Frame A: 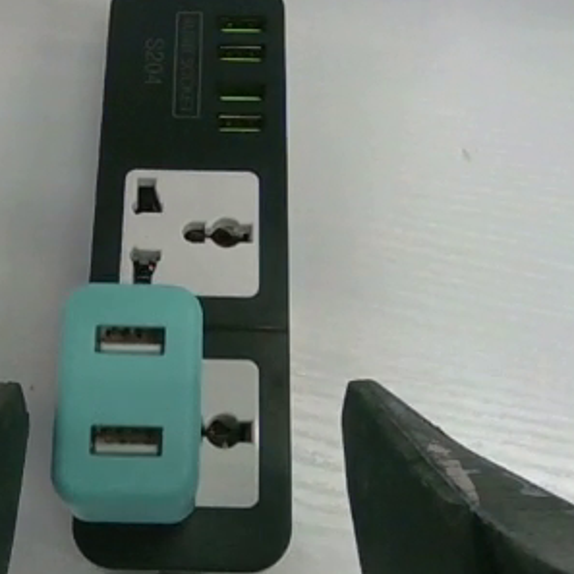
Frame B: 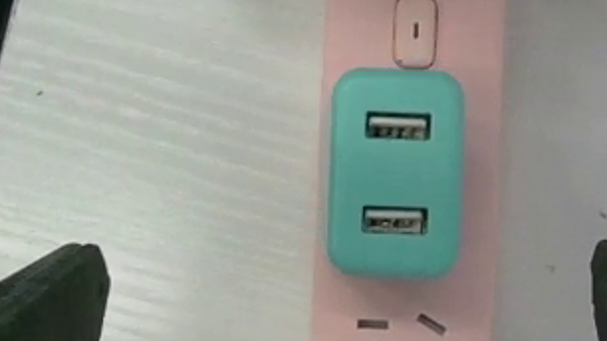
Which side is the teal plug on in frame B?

right

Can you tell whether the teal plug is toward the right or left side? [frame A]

left

